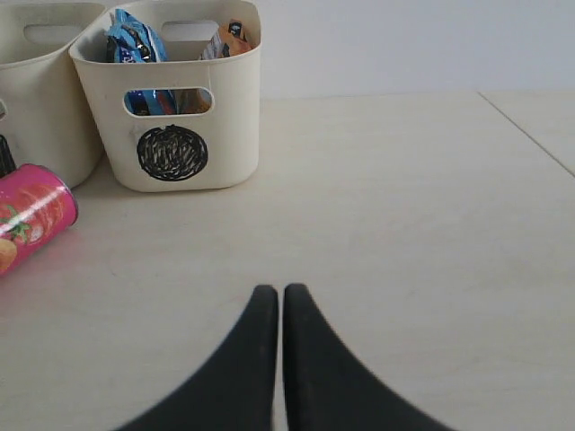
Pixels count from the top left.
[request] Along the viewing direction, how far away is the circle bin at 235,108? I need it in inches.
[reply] 16.6 inches.
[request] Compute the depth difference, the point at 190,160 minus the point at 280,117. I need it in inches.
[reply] -7.1 inches.
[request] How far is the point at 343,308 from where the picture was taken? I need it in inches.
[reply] 13.5 inches.
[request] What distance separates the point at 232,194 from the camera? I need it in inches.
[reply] 18.5 inches.
